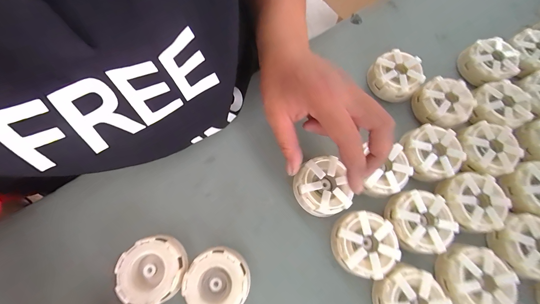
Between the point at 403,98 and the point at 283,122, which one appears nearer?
the point at 283,122

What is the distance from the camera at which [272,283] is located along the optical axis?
0.838ft

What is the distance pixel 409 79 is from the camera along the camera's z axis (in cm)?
28.4

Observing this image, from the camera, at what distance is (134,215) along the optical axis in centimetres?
25.3

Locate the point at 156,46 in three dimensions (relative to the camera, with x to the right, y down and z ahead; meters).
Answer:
(-0.087, -0.080, 0.177)

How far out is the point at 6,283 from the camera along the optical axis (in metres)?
0.236

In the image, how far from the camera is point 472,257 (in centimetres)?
22.5

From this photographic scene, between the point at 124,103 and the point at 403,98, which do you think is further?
the point at 403,98

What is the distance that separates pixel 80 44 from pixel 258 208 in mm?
208

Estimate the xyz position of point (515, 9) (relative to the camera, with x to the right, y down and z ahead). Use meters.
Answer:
(0.355, -0.206, 0.337)

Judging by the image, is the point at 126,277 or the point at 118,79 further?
the point at 126,277

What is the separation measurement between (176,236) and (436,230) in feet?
0.870

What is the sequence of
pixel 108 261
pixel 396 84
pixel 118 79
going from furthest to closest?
pixel 396 84, pixel 108 261, pixel 118 79

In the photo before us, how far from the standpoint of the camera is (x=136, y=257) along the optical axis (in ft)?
0.745

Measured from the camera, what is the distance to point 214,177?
274mm

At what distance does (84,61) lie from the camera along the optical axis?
6.53 inches

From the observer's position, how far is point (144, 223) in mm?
252

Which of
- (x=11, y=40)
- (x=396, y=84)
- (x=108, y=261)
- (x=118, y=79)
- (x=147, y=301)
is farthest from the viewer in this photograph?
(x=396, y=84)

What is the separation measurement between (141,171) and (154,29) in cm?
15.7

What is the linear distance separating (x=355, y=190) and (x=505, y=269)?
6.60 inches

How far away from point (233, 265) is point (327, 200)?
112 millimetres

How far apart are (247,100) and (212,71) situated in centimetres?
8.6

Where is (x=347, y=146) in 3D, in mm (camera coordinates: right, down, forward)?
(62, -5, 187)
